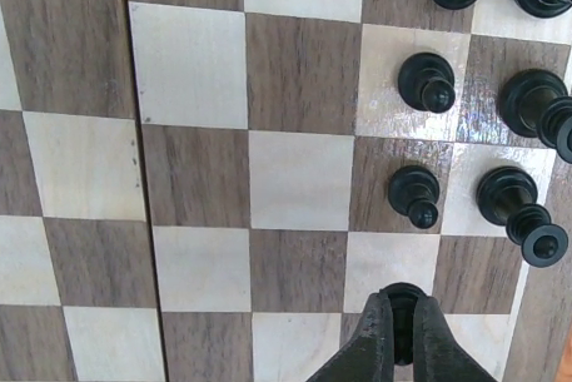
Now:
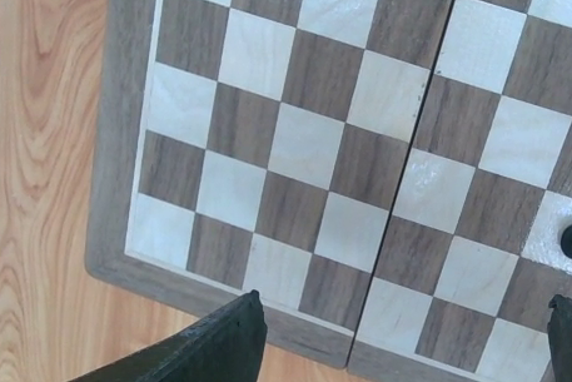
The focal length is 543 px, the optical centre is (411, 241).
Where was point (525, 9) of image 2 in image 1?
[238, 5]
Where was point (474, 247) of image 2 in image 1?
[283, 318]
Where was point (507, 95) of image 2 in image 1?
[256, 129]
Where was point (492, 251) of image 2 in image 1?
[306, 316]
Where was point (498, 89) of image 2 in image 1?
[241, 124]
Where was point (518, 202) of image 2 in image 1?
[318, 254]
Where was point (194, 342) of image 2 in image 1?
on the gripper
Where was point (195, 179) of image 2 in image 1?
out of view
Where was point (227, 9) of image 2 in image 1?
out of view
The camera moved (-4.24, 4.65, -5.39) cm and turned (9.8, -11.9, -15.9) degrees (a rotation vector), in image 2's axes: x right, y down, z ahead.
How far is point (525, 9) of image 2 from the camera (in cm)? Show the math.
In image 1: (238, 5)
Lens distortion: small
With the camera's turn undone = (238, 5) rotated by (-9.8, 11.9, 15.9) degrees = (413, 94)
Disparity in x = 413 - 525 = -112 px
Pixels from centre = 413 - 411 = 2 px
Depth = (focal length * move right - pixels from centre * move ahead) / disparity = (543 * (-4.24) - 2 * (-5.39)) / (-112) = (-2302.32 - (-10.78)) / (-112) = -2291.54 / (-112) = 20.5 cm
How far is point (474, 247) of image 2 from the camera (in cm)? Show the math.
In image 1: (283, 318)
Lens distortion: small
With the camera's turn undone = (283, 318) rotated by (-9.8, 11.9, 15.9) degrees = (366, 388)
Disparity in y = 388 - 247 = 141 px
Pixels from centre = 388 - 241 = 147 px
Depth = (focal length * move down - pixels from centre * move ahead) / disparity = (543 * 4.65 - 147 * (-5.39)) / 141 = (2524.95 - (-792.33)) / 141 = 3317.28 / 141 = 23.5 cm
